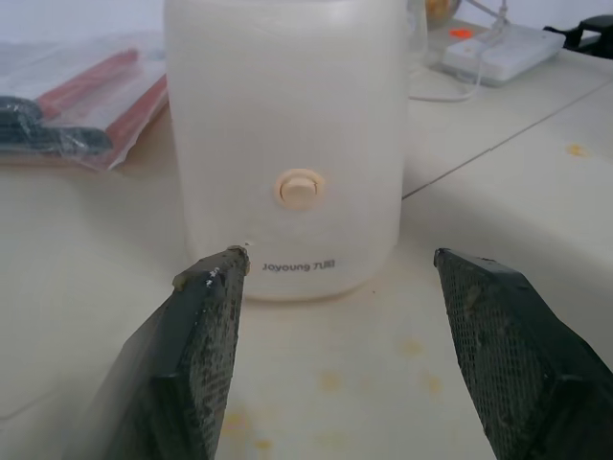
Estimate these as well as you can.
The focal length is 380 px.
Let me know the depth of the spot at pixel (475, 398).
7.8 cm
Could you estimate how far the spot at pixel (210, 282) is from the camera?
7.7 cm
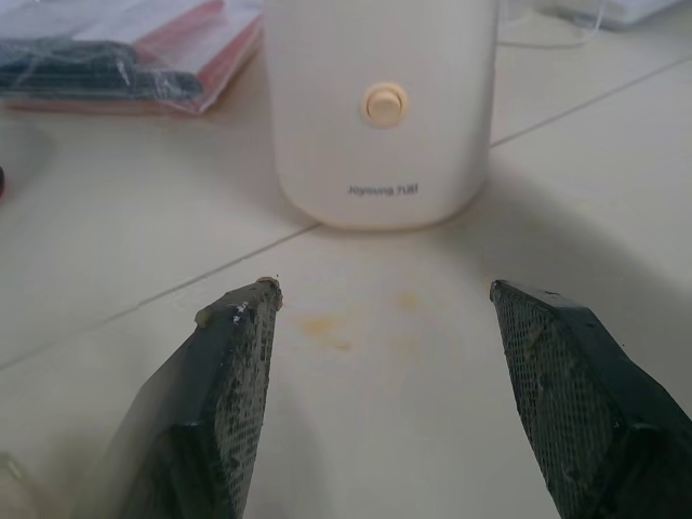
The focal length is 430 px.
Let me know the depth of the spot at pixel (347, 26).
17.8 cm
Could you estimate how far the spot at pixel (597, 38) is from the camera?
44.1 cm
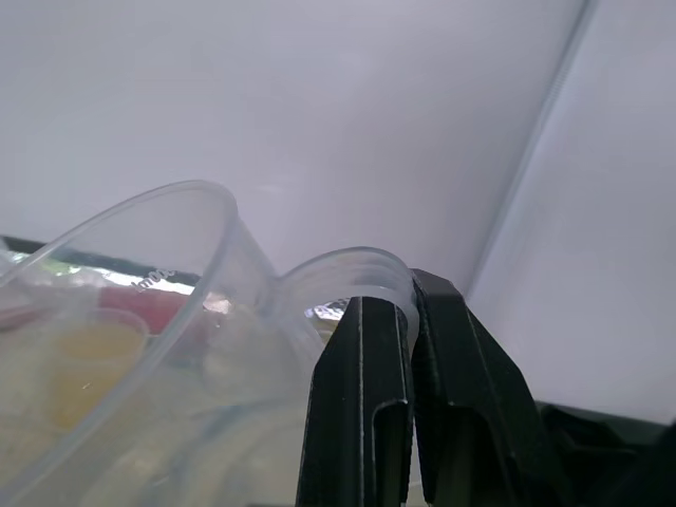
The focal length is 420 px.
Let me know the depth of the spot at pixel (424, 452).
6.8 cm
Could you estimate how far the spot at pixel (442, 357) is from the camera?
6.6 cm
